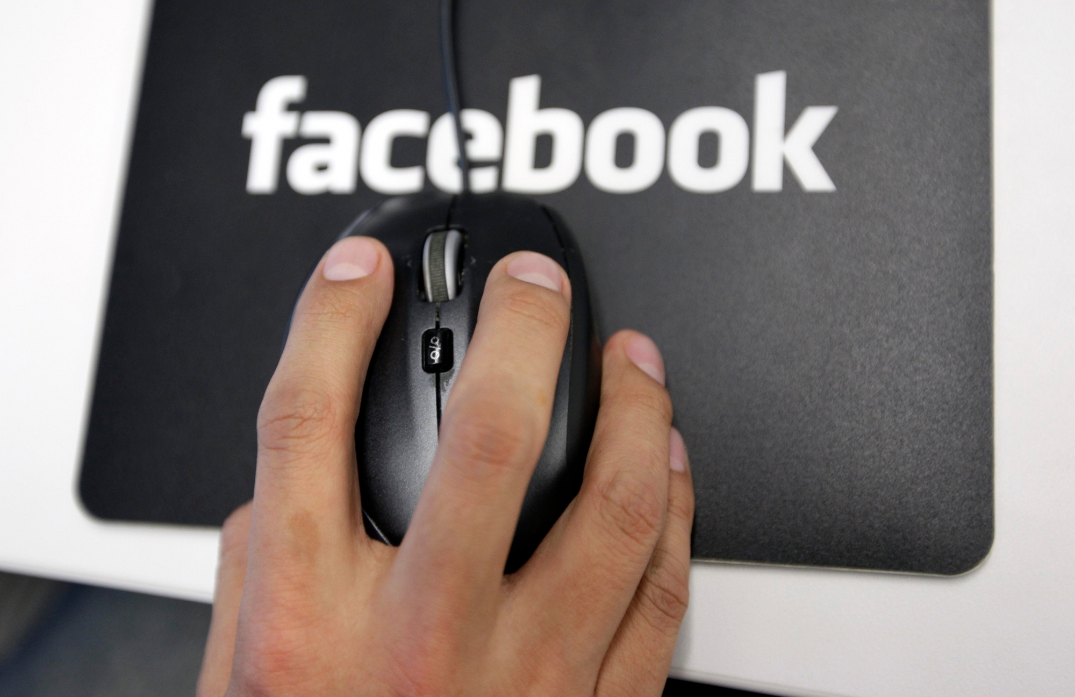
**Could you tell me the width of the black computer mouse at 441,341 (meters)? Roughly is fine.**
0.06 m.

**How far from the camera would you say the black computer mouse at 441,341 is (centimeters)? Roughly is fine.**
23 cm.

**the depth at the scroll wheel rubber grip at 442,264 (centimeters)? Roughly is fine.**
24 cm.

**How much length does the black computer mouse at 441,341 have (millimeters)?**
105 mm.

